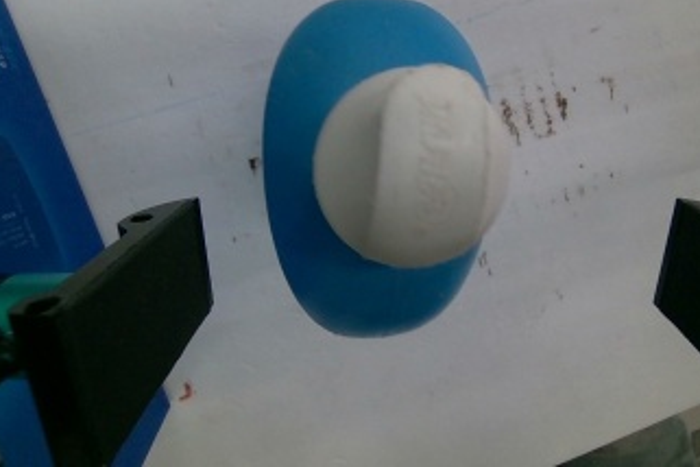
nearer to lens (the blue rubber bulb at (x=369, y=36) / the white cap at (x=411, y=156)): white cap
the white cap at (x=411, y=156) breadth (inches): 1
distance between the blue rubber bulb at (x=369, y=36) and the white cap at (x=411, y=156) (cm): 4
